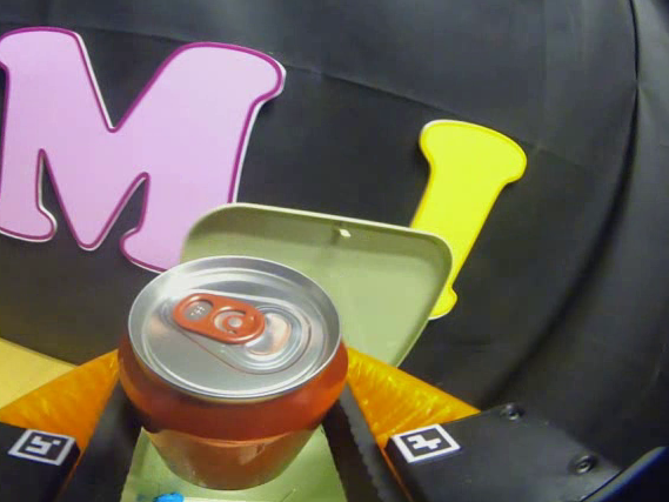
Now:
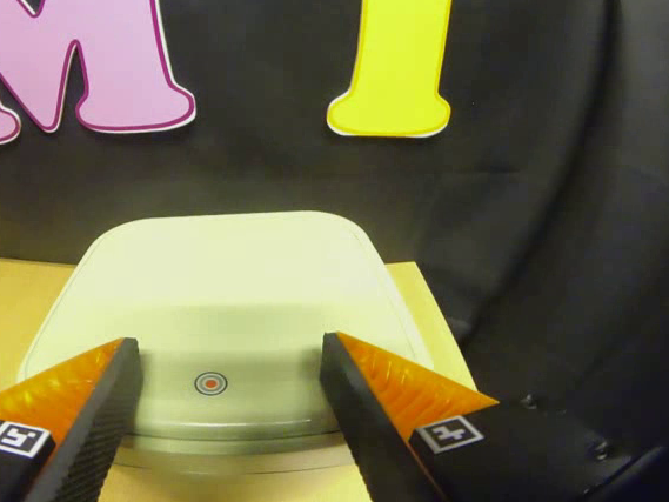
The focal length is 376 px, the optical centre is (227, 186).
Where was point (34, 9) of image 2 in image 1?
[113, 123]
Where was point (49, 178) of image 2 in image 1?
[66, 285]
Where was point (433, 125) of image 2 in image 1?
[439, 310]
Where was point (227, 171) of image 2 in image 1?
hidden
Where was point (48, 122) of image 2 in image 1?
[88, 241]
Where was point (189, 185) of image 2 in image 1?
hidden
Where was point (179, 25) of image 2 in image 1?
[252, 192]
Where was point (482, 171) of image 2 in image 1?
[467, 346]
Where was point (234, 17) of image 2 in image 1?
[306, 194]
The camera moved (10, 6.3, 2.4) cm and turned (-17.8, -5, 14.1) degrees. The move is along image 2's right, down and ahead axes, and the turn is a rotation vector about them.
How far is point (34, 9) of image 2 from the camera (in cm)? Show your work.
Same point in image 1: (113, 123)
Lens distortion: too large to triangulate
Estimated depth ≈ 35.4 cm
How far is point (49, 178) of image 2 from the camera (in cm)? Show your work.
Same point in image 1: (66, 285)
Lens distortion: too large to triangulate
Estimated depth ≈ 51.1 cm
